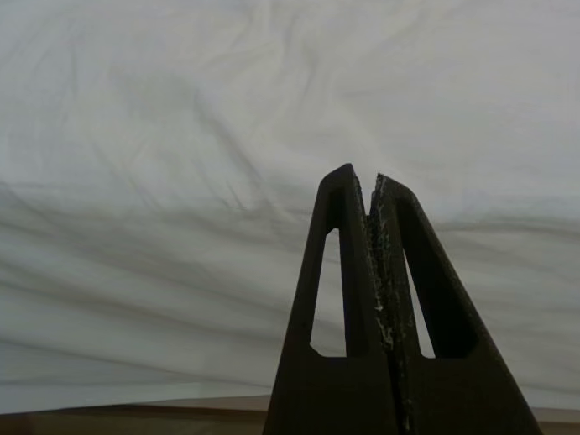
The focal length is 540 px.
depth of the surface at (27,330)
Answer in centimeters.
Approximately 42.0 centimeters.
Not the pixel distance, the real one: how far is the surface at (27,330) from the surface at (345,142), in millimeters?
The distance is about 282 millimeters.
